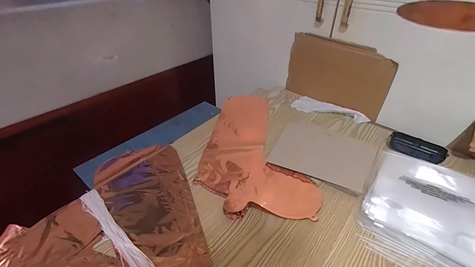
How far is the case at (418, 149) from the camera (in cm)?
56.7
